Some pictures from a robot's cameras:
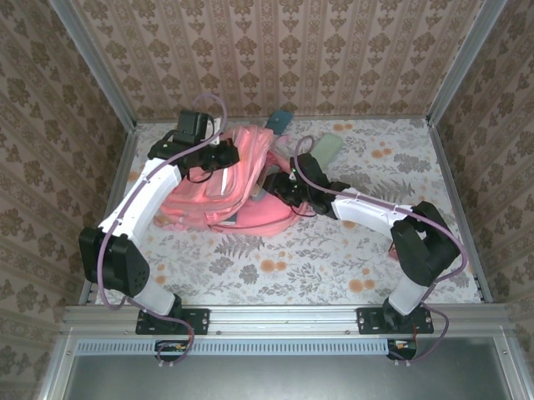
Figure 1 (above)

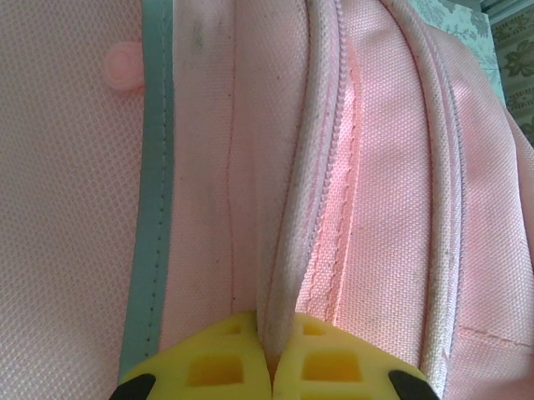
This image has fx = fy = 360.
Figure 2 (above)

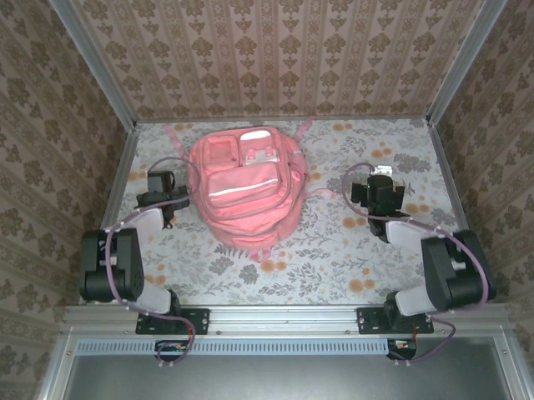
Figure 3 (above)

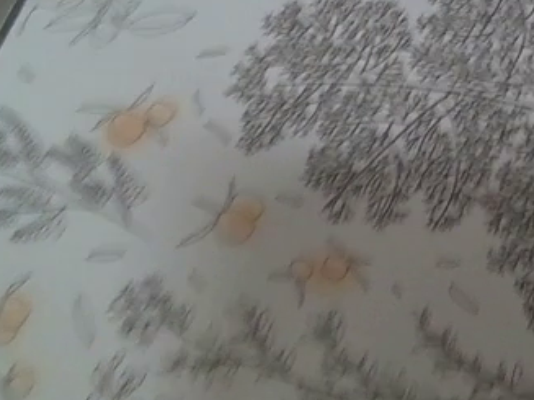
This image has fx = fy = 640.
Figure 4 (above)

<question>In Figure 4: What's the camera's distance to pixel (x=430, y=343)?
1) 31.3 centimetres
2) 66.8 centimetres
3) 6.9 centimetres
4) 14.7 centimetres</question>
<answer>4</answer>
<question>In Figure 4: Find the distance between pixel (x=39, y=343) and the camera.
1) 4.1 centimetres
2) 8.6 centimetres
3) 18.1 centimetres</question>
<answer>3</answer>
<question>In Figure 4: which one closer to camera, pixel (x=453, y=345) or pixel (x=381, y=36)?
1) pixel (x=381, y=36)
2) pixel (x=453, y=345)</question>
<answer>2</answer>
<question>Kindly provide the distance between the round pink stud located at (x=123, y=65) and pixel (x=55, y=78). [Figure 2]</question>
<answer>2.1 centimetres</answer>
